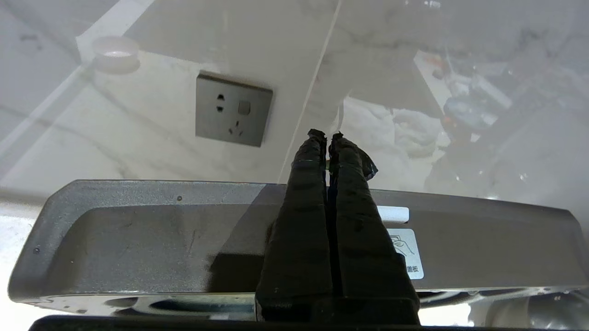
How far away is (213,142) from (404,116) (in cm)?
22.3

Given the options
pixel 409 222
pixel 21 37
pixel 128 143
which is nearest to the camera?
pixel 409 222

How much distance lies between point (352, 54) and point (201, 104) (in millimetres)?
156

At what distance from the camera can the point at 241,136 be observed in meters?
0.34

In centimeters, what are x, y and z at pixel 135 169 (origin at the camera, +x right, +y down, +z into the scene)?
(-19.6, 0.1, 36.6)

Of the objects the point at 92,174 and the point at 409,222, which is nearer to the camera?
the point at 409,222

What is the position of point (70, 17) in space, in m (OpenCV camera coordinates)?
(-0.178, -0.120, 0.233)

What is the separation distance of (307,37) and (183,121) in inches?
6.10

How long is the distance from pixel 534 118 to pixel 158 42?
0.43 m

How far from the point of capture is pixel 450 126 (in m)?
0.36

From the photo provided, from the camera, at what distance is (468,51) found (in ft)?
0.95

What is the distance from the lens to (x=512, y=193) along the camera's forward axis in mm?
493

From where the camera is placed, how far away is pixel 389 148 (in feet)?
1.26

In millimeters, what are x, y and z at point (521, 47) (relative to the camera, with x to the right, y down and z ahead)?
(223, -120, 291)

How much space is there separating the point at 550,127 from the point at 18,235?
2.426 ft

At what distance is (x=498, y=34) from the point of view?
0.917 feet

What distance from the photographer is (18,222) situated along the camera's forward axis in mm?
405

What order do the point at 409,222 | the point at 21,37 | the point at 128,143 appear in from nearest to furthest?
the point at 409,222, the point at 21,37, the point at 128,143

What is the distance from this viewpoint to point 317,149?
12.8cm

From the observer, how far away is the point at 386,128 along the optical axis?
355 millimetres

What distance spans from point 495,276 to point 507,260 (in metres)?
0.01
